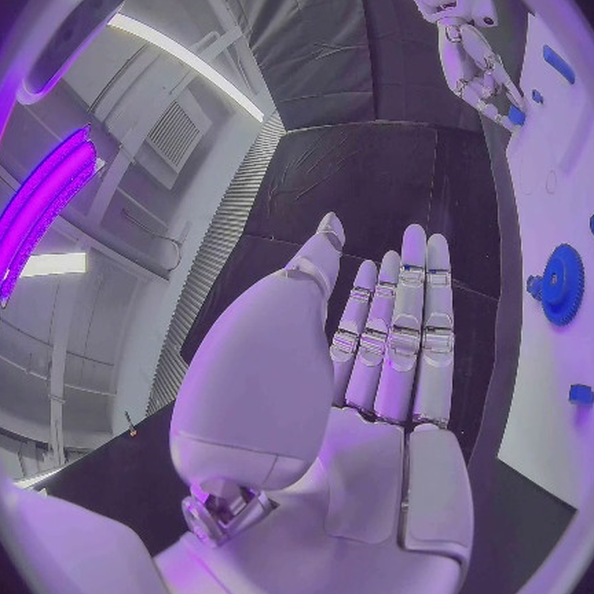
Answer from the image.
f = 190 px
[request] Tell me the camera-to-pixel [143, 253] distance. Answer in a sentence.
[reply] Pixel [143, 253] has a depth from the camera of 150.4 centimeters.
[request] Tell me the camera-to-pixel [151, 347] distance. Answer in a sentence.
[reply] Pixel [151, 347] has a depth from the camera of 131.2 centimeters.
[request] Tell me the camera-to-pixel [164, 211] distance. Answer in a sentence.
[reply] Pixel [164, 211] has a depth from the camera of 168.7 centimeters.
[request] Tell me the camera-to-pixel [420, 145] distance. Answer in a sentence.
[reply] Pixel [420, 145] has a depth from the camera of 78.1 centimeters.
